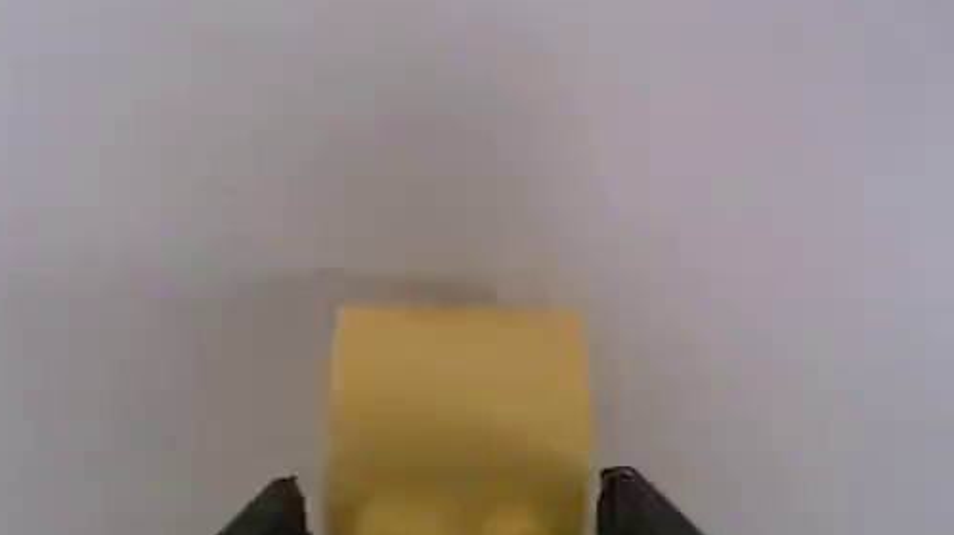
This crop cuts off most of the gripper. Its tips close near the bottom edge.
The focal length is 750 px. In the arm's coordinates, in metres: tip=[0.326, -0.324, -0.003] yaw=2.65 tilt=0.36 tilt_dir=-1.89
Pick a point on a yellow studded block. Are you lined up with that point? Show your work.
Yellow studded block: pixel (459, 419)
Where the gripper would land: (456, 514)
Error right in the picture ≈ 0.001 m
Error up in the picture ≈ 0.017 m
Picture right, in the arm's axes = (cos(yaw), sin(yaw)) = (cos(2.65), sin(2.65)) = (-0.882, 0.472)
Picture up, in the arm's axes = (-sin(yaw), cos(yaw)) = (-0.472, -0.882)
Move = error right × picture right + error up × picture up = 0.001 × (-0.882, 0.472) + 0.017 × (-0.472, -0.882) = (-0.009, -0.015) m
Goal = tip + move = (0.326, -0.324) + (-0.009, -0.015) = (0.317, -0.339) m
Distance to move = √((-0.009)² + (-0.015)²) = 0.017 m
Lined up (within 0.02 m)? 0.017 < 0.02, so yes
